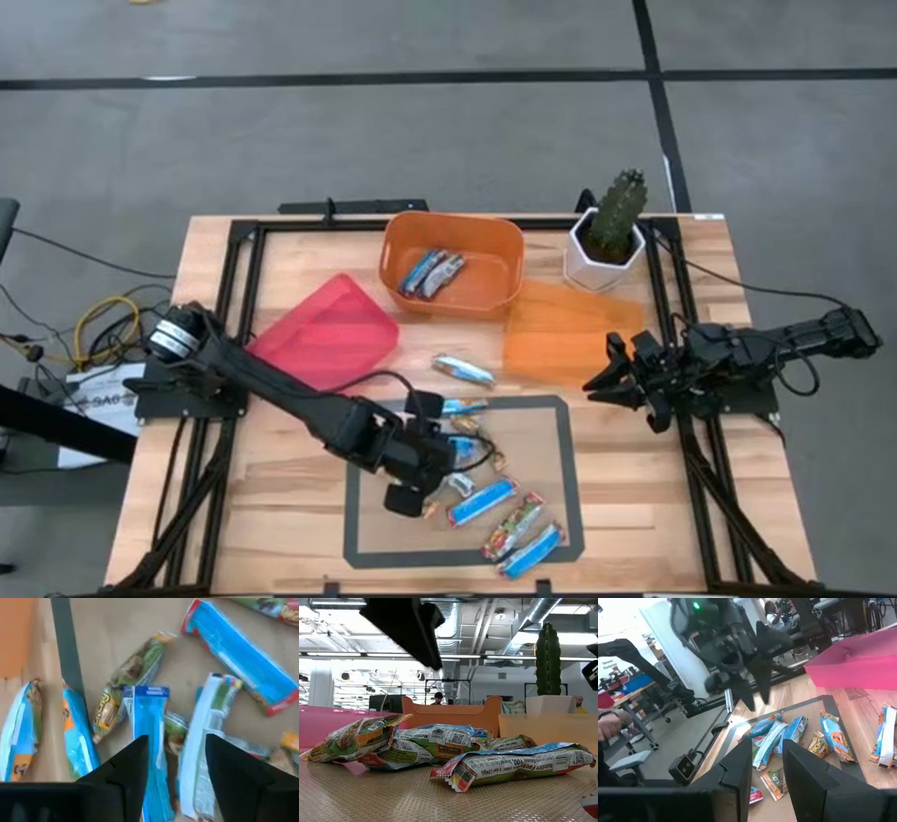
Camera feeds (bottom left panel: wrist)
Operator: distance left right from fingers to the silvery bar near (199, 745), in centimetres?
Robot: right 2.3 cm
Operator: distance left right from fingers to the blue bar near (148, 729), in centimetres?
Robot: left 2.1 cm
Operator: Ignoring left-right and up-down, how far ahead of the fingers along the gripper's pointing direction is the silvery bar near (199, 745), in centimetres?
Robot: 5.7 cm
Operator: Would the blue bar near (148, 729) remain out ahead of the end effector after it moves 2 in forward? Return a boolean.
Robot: true
